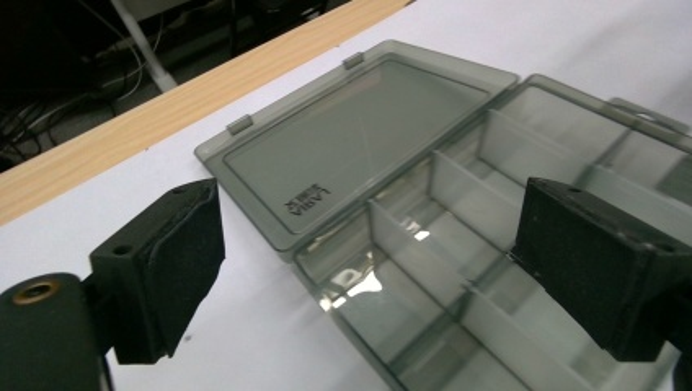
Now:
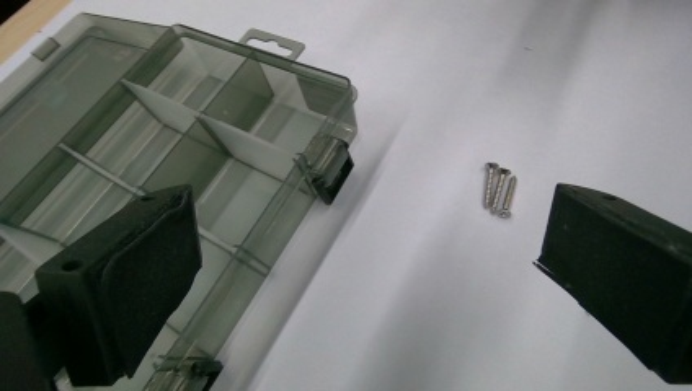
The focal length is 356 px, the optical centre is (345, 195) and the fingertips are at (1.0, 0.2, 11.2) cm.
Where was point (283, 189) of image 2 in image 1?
out of view
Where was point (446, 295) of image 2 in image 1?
out of view
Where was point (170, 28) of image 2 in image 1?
[522, 76]
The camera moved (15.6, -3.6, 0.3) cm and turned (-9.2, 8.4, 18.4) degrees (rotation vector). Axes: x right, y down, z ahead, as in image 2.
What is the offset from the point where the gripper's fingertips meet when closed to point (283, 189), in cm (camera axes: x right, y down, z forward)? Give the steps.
In image 1: out of view, so can't triangulate
Estimated depth ≈ 15.6 cm
Right of the camera = (x − centre x) × depth / focal length = (283 − 345) × 15.6 / 356 = -2.7 cm
Down from the camera = (y − centre y) × depth / focal length = (189 − 195) × 15.6 / 356 = -0.3 cm
Offset = (right, down, depth) − fingertips = (-2.7, -0.3, 15.6) − (1.0, 0.2, 11.2) = (-3.7, -0.5, 4.4) cm
Would closing now pinch that exact spot? no
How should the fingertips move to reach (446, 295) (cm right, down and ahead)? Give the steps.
In image 1: out of view, so can't triangulate
Estimated depth ≈ 16.6 cm
Right of the camera = (x − centre x) × depth / focal length = (446 − 345) × 16.6 / 356 = 4.7 cm
Down from the camera = (y − centre y) × depth / focal length = (295 − 195) × 16.6 / 356 = 4.7 cm
Offset = (right, down, depth) − fingertips = (4.7, 4.7, 16.6) − (1.0, 0.2, 11.2) = (3.7, 4.5, 5.4) cm
Would closing now pinch that exact spot? no
